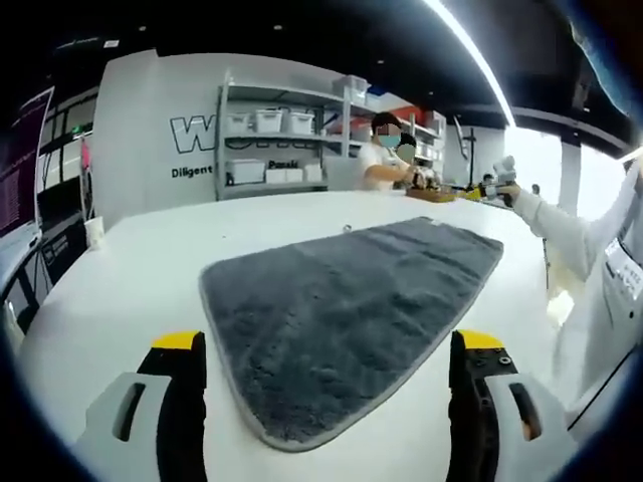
Prompt: Say which is more distant from the camera: point <416, 215> or point <322, 127>.
Response: point <322, 127>

Prompt: What is the distance between point <416, 215> and point <287, 391>, measured point to point, in inches?
Response: 30.1

Prompt: Guess how far point <346, 420> is from the lens. In inches, please.
Response: 4.5

Prompt: Distance of point <287, 391> from the lens, in inches?
Response: 5.3

Prompt: how far away is point <226, 339> from point <346, 420>
In inches, please.
Response: 5.4

Prompt: Compare the depth of point <226, 339> and point <360, 209>. Which is farther?
Response: point <360, 209>

